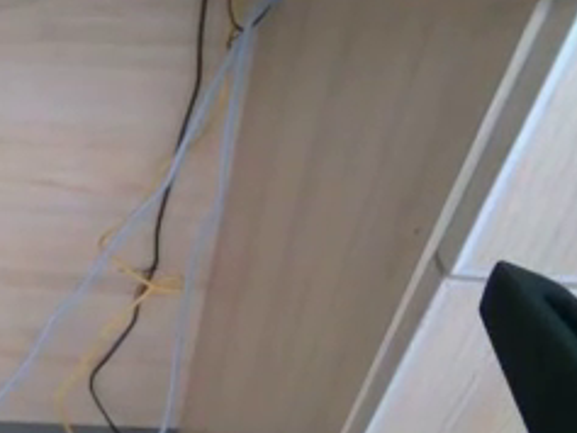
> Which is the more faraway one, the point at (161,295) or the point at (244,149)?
The point at (161,295) is farther.
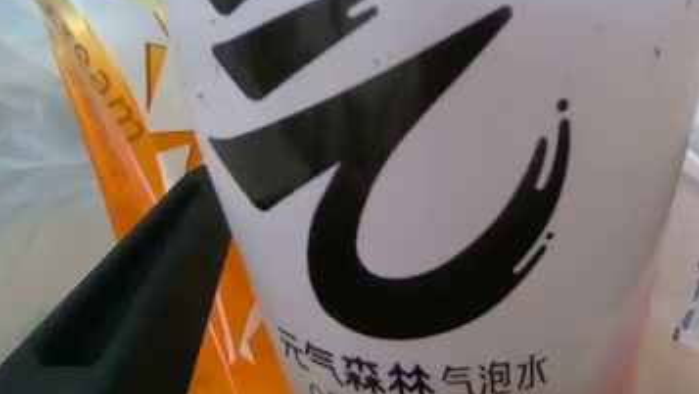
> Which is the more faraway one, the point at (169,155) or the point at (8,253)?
The point at (8,253) is farther.
